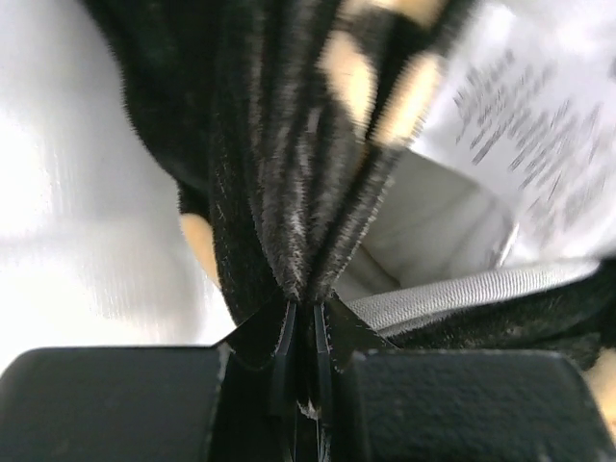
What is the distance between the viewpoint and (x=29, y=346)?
0.174 metres

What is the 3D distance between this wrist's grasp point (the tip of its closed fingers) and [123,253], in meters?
0.112

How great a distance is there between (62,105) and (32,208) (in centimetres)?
4.8

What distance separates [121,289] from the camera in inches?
8.03

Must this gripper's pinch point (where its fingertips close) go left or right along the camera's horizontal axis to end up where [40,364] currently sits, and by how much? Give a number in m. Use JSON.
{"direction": "left", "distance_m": 0.022}

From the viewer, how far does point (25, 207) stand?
0.540 feet

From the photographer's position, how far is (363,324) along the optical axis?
0.306ft

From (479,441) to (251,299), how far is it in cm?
10.1

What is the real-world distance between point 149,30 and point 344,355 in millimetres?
168

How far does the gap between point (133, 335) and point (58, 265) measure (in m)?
0.059

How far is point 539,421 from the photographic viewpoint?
0.030m

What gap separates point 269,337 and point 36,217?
14.5 centimetres

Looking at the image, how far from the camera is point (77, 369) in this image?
0.109 ft

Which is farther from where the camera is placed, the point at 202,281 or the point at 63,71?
the point at 202,281

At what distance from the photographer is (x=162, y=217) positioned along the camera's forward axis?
0.704 feet

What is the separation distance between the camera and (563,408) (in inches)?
1.21

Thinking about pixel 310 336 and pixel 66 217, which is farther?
pixel 66 217

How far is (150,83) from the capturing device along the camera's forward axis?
0.174 m

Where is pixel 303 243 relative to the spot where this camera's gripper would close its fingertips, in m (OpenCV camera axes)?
(0.000, -0.015, -0.045)

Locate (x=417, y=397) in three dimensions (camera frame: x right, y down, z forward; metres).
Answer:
(0.009, 0.013, 0.031)

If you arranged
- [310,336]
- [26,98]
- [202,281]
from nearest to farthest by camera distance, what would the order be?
[310,336]
[26,98]
[202,281]

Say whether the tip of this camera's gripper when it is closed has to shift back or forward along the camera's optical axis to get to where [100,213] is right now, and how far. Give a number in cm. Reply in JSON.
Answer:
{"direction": "forward", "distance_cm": 4.1}

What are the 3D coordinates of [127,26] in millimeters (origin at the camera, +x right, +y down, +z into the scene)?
(-82, -94, 167)

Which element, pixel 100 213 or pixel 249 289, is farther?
pixel 100 213

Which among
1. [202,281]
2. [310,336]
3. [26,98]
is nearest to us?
[310,336]

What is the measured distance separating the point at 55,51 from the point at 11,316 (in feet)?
0.390

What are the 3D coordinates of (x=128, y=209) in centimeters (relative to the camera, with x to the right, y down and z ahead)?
(-9.7, -1.5, 20.1)
